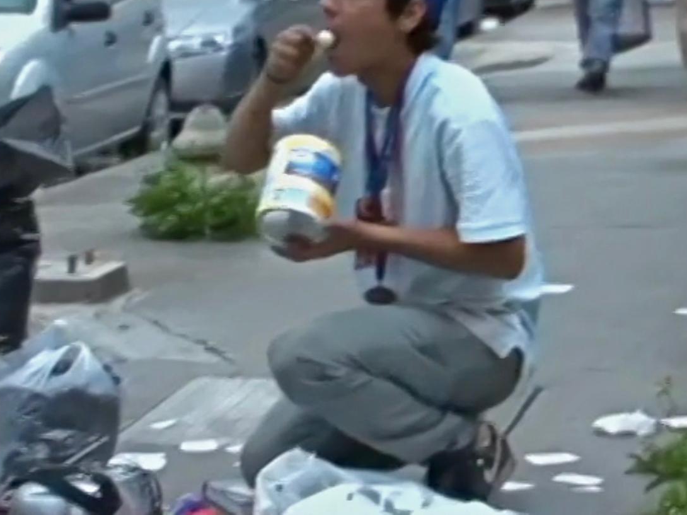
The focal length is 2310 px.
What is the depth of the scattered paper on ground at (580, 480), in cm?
562.9
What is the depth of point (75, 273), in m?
8.125
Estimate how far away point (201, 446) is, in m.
6.020
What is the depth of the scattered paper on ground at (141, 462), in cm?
584.0
